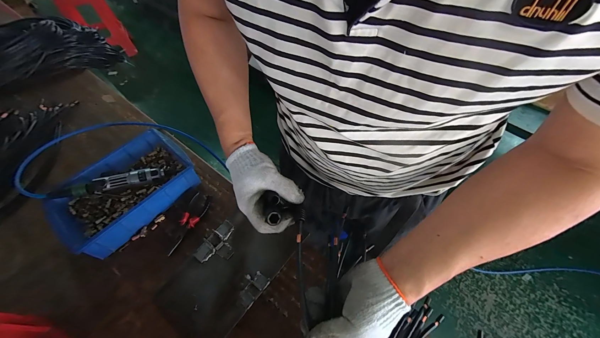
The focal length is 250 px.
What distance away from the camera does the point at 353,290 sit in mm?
321

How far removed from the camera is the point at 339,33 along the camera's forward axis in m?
0.20

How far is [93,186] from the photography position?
1.921 feet

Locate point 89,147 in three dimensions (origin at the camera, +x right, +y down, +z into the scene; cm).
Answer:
(-62.2, -6.2, 75.1)

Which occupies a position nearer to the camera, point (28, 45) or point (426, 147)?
point (426, 147)

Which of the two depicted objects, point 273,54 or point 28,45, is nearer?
point 273,54

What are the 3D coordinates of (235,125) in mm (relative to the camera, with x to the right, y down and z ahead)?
(-101, -69, 397)

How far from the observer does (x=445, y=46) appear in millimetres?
178

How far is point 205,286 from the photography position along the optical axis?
0.52 metres

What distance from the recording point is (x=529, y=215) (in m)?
0.26

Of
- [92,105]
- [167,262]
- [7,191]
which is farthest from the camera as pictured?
[92,105]

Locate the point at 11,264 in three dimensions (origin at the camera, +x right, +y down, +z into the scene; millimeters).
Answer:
(-630, 207, 554)

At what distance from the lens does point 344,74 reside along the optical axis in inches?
9.07

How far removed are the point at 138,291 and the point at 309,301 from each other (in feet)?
1.31

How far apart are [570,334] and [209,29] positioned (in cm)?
170.0

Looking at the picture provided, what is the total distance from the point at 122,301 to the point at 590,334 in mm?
1723

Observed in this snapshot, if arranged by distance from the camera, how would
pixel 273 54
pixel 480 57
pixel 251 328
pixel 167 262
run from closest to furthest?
pixel 480 57, pixel 273 54, pixel 251 328, pixel 167 262

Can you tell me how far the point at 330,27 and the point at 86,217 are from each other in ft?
2.31

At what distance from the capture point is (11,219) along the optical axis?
616 millimetres

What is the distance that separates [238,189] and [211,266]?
0.860 feet

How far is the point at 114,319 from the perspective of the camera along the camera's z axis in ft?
1.62

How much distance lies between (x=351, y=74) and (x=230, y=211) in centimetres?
49.9
